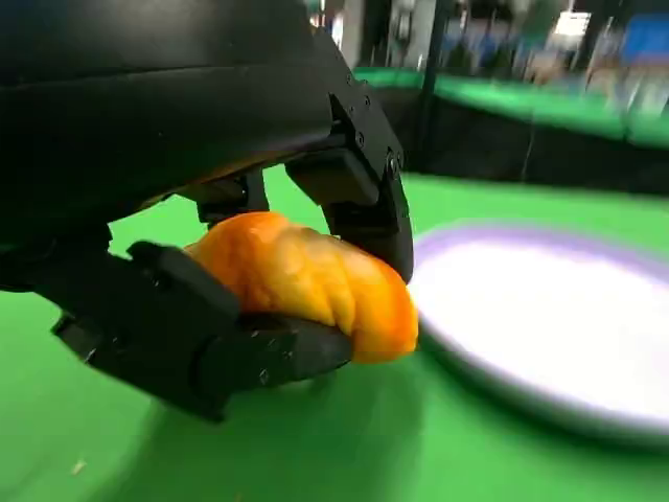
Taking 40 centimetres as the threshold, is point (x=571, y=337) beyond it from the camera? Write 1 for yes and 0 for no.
0
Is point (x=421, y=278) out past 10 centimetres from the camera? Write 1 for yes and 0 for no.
1
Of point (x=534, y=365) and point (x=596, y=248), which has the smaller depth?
point (x=534, y=365)
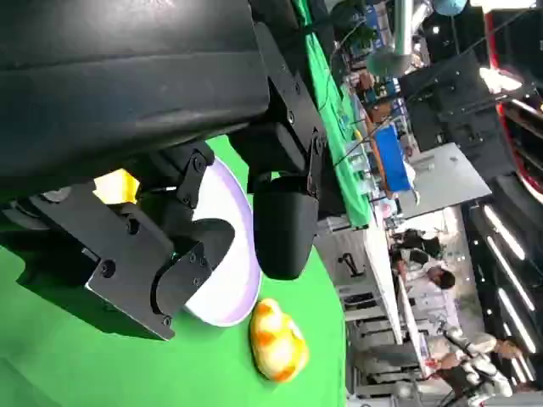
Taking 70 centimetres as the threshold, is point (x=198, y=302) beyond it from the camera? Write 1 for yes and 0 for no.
0
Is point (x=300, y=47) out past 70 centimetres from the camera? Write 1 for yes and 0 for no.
1
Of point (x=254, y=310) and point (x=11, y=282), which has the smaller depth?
point (x=11, y=282)
